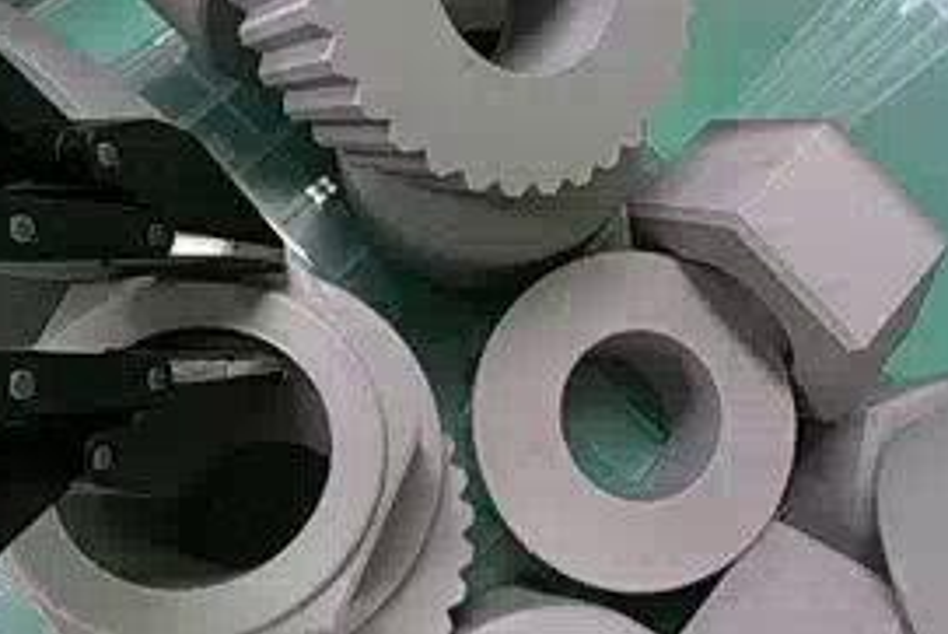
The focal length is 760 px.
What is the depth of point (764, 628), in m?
0.206
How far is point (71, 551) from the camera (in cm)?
13.8
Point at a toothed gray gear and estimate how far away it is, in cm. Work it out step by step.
Pixel: (519, 117)
Edges: (243, 38), (687, 38)
Size in pixels = 687 - 243 = 444 px
True size ~ 10.9 cm
Depth = focal length * true size / size in pixels = 760 * 10.9 / 444 = 18.7 cm
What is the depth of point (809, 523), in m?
0.255
